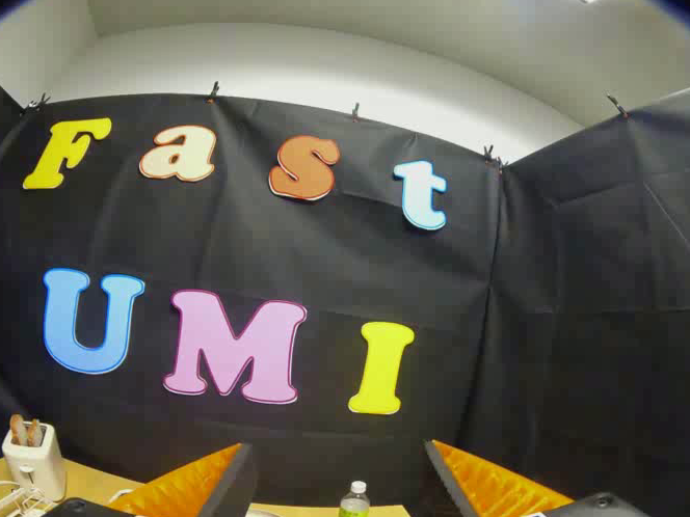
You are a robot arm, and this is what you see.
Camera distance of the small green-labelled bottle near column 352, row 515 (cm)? 46.9
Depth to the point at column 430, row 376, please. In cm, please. 90.7
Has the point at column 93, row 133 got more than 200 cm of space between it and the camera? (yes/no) No.
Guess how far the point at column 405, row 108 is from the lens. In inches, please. 50.4
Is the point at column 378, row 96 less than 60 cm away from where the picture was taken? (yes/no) No.
